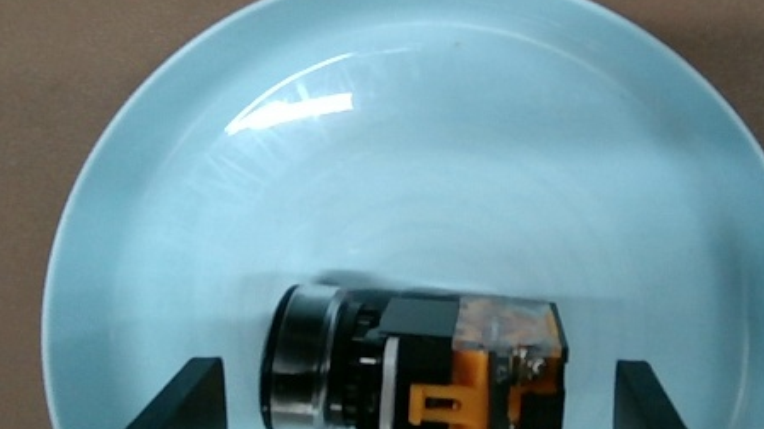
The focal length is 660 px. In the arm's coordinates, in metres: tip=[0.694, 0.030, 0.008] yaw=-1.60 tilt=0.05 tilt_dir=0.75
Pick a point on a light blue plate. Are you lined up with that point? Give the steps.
Light blue plate: pixel (424, 126)
Spot straight below the gripper: (420, 396)
Error right in the picture ~ 0.003 m
Error up in the picture ~ 0.067 m
Picture right, in the arm's axes = (cos(yaw), sin(yaw)) = (cos(-1.60), sin(-1.60)) = (-0.029, -1.000)
Picture up, in the arm's axes = (-sin(yaw), cos(yaw)) = (1.000, -0.029)
Move = error right * picture right + error up * picture up = 0.003 * (-0.029, -1.000) + 0.067 * (1.000, -0.029) = (0.067, -0.005) m
Goal = tip + move = (0.694, 0.030) + (0.067, -0.005) = (0.761, 0.025) m
Distance to move = sqrt(0.067**2 + (-0.005)**2) = 0.067 m
Lined up (within 0.02 m)? 0.067 >= 0.02, so no
